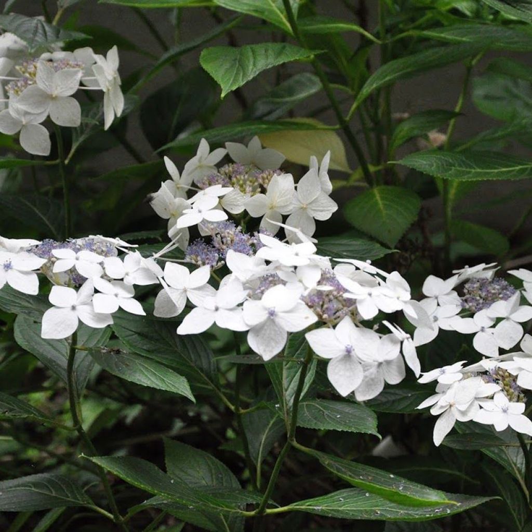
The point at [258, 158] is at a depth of 0.721 m.
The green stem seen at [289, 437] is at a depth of 0.571 m.
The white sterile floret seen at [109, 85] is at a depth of 0.738 m.
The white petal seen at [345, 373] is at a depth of 0.516 m.
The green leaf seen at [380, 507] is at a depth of 0.563 m.
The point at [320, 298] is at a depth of 0.534 m.
